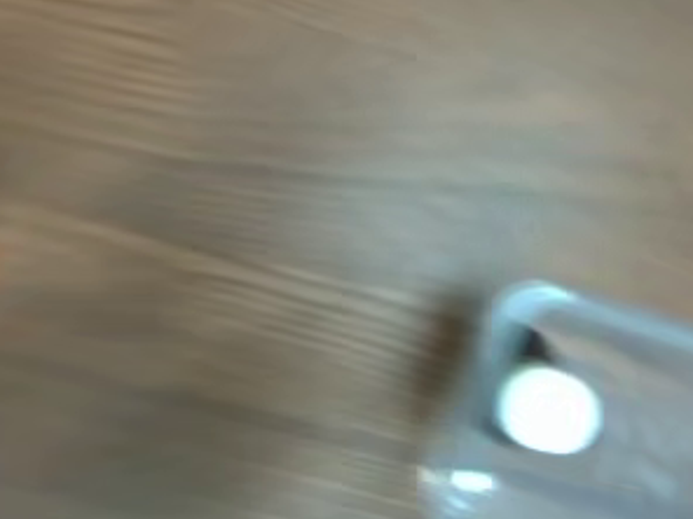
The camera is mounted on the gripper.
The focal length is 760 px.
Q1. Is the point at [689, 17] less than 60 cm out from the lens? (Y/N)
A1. Y.

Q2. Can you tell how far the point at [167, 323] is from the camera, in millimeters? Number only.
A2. 378

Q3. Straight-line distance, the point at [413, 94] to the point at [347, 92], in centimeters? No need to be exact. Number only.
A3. 3

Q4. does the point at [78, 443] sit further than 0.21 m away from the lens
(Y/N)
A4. Y.

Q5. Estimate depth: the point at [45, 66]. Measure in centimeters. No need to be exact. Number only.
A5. 37

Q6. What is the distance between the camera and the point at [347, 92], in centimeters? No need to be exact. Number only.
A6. 38

